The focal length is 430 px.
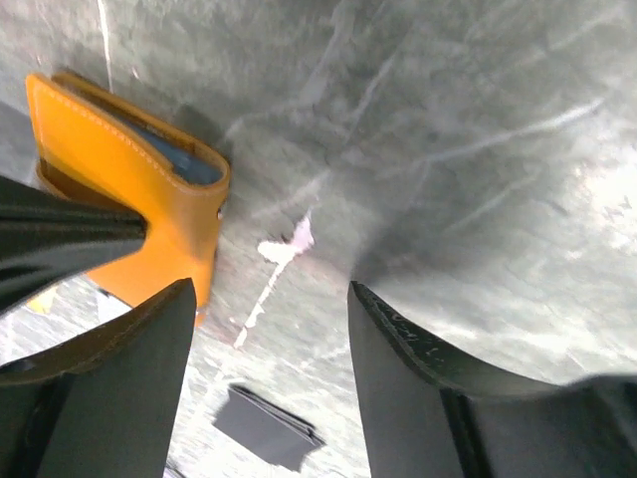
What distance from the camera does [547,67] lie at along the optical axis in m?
0.089

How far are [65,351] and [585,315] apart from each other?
0.433ft

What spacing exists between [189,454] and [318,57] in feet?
1.457

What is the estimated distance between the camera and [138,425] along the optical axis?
0.308 feet

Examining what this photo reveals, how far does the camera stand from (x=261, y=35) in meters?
0.108

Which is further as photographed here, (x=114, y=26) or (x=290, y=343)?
(x=290, y=343)

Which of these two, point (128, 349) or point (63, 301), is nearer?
point (128, 349)

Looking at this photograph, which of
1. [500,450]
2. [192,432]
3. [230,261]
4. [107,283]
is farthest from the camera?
[192,432]

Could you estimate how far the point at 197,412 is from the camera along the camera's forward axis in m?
0.330

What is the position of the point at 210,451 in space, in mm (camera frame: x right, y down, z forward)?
(-101, 197, 390)

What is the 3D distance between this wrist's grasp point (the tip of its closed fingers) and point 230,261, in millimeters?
37

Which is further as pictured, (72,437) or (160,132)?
(160,132)

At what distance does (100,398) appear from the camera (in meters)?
0.074

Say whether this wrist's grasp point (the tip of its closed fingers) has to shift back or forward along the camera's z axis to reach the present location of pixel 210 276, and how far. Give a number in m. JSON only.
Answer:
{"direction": "forward", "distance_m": 0.035}

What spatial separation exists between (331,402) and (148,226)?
0.132 metres

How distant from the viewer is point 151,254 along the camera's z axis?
16.6 centimetres

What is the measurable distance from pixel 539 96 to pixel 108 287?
0.623ft

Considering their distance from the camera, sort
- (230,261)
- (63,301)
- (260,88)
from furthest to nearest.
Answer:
1. (63,301)
2. (230,261)
3. (260,88)

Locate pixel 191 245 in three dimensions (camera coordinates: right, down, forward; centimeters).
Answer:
(-4.6, 0.2, 15.3)

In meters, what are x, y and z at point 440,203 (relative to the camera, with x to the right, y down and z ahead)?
(0.033, -0.010, 0.120)

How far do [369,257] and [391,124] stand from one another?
48mm

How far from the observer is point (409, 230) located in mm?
130

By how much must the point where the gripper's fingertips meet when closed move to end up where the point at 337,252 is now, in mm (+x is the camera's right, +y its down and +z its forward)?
(23, -14, 0)

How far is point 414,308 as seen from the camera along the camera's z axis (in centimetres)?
15.1

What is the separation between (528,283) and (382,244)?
42 millimetres

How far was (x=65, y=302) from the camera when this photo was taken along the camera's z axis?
29.6 centimetres

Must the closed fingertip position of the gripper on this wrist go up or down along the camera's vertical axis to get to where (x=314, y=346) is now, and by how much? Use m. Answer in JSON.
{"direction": "down", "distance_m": 0.030}
